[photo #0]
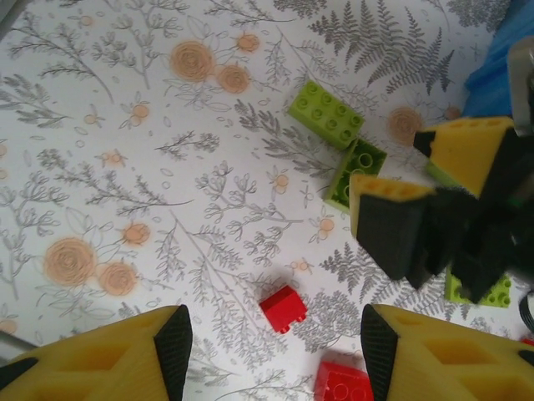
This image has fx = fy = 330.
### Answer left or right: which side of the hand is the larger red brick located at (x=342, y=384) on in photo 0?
right

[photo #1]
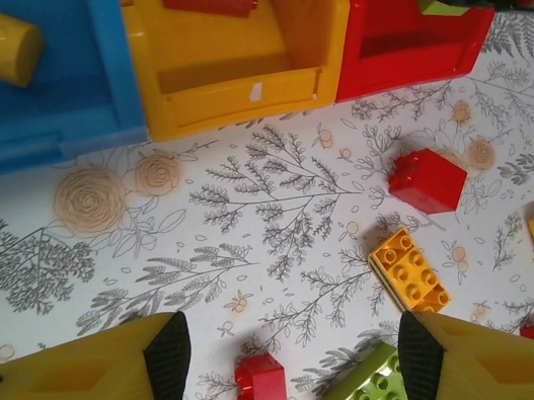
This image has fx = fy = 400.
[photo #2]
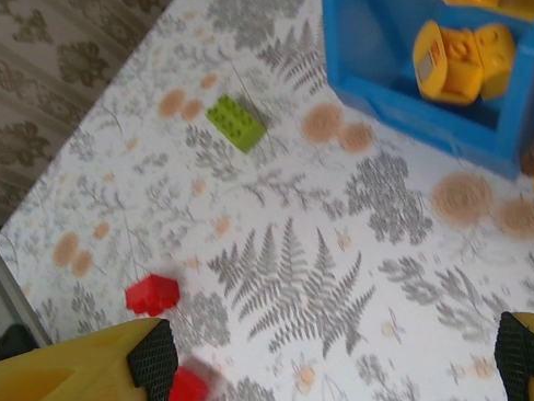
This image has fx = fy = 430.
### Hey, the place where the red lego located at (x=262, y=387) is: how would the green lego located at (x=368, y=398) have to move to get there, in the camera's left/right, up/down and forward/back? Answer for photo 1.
left 6.4 centimeters; up 2.1 centimeters; back 2.7 centimeters

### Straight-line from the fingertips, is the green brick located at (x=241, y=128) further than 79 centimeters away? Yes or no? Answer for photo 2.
no

